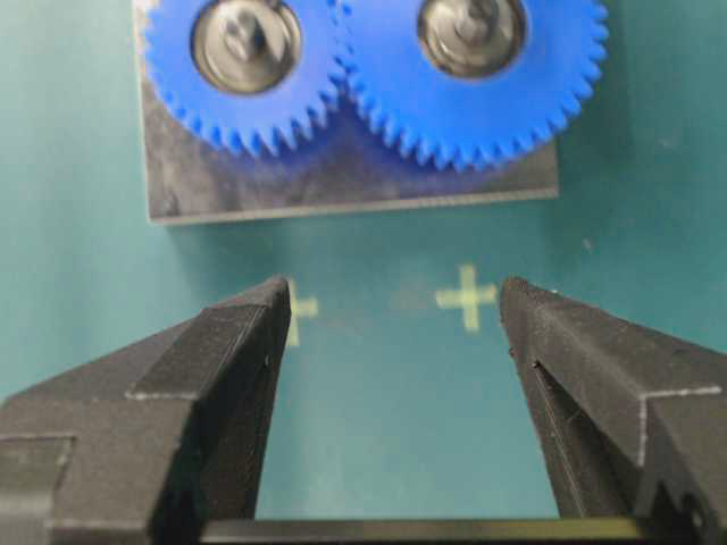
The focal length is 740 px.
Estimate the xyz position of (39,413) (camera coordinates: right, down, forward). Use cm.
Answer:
(-3.5, 1.4, 8.1)

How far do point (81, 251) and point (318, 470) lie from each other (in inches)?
5.02

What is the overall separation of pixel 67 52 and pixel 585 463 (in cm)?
26.0

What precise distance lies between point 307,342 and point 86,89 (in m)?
0.13

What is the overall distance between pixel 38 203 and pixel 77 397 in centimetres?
23.2

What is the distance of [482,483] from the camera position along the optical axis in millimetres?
294

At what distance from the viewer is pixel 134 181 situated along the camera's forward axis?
29.1cm

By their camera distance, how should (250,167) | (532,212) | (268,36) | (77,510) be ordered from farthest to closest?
(532,212) > (250,167) > (268,36) > (77,510)

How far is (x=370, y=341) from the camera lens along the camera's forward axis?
0.29 metres

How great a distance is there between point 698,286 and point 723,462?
0.24 m

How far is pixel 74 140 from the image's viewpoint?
0.29m

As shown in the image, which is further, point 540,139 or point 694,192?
point 694,192

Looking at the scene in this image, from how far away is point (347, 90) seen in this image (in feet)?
0.80

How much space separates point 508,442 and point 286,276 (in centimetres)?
11.0

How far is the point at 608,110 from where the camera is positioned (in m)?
0.29

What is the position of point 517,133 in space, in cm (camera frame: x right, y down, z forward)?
(4.9, -4.7, 22.9)

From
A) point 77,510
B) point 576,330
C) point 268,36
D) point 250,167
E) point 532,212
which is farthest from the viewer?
point 532,212

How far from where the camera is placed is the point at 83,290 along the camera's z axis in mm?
291

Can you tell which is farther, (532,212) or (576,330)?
(532,212)

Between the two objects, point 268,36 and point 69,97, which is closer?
point 268,36

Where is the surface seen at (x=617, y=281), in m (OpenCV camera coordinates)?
(0.103, -0.001, 0.295)

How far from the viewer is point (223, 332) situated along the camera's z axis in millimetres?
113

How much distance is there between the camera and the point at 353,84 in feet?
0.75
